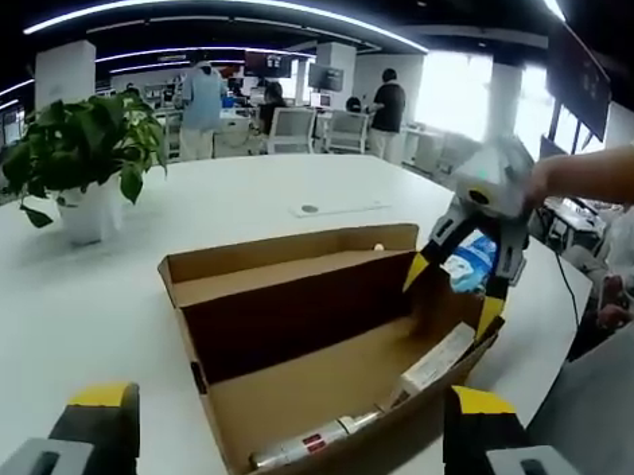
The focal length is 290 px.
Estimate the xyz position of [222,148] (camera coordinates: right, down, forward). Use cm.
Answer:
(-101.8, -99.5, 290.5)

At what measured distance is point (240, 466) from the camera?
171mm

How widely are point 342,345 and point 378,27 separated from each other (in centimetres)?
529.4

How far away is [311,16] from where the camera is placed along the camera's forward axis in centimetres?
388.8

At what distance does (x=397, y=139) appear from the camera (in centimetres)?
373.2

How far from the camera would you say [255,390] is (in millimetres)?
244

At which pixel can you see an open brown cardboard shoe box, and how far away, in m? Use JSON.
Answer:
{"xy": [294, 310], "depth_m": 0.282}

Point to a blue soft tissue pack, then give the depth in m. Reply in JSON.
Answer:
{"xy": [470, 259], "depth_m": 0.458}

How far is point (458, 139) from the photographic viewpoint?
159.33 inches

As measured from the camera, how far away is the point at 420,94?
15.798ft

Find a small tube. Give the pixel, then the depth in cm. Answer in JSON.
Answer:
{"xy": [299, 444], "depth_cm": 17.6}

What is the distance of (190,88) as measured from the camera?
7.097 feet

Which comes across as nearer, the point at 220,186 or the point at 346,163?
the point at 220,186

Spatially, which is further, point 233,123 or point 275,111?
point 233,123

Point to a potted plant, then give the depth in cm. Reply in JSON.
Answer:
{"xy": [86, 155], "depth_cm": 33.1}

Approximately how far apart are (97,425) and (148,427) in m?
0.19

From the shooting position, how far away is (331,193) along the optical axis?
78.6 centimetres

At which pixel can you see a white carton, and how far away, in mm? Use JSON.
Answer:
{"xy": [436, 363], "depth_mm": 224}

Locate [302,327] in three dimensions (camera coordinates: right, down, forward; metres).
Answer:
(-0.015, 0.098, 0.297)

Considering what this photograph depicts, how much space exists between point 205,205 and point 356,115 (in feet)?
9.85

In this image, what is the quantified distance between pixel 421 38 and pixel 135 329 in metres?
5.99

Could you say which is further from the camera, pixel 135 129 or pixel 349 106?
pixel 349 106
